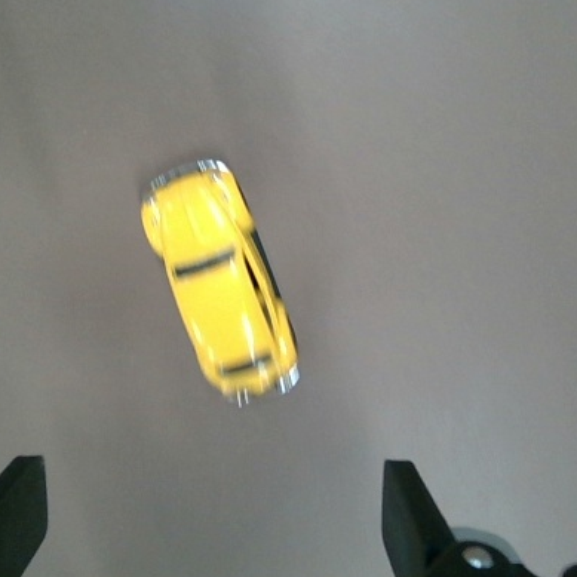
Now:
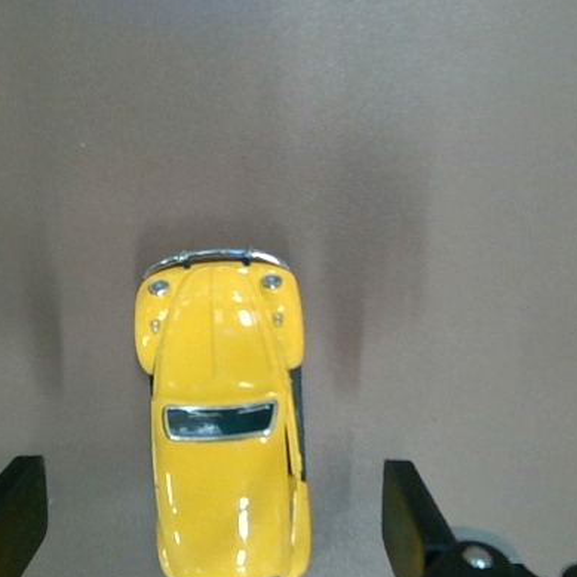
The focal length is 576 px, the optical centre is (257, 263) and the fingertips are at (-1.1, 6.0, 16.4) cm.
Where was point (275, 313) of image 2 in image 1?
[222, 195]
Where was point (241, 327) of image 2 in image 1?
[204, 209]
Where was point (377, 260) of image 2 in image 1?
[274, 142]
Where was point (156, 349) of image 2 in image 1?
[160, 238]
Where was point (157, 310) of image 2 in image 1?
[154, 215]
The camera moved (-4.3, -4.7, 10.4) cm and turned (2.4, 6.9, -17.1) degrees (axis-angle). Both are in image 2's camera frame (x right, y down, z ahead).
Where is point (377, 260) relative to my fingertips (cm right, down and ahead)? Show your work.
In image 1: (274, 142)
Lens distortion: small
With the camera's turn undone = (274, 142) rotated by (-2.4, -6.9, 17.1) degrees = (237, 167)
Parallax in x = 237 - 377 = -140 px
Pixels from centre = 237 - 257 = -20 px
Depth = (focal length × move right - pixels from centre × move ahead) / parallax = (576 × (-4.3) - (-20) × 10.4) / (-140) = (-2476.8 - (-208)) / (-140) = -2268.8 / (-140) = 16.2 cm
Right of the camera = (x - centre x) × depth / focal length = (377 - 257) × 16.2 / 576 = 3.4 cm
Down from the camera = (y - centre y) × depth / focal length = (260 - 263) × 16.2 / 576 = -0.1 cm
From the fingertips = (right, down, depth) - fingertips = (3.4, -0.1, 16.2) - (-1.1, 6.0, 16.4) = (4.5, -6.1, -0.2) cm
If I closed now, would that point be between the fingertips? no
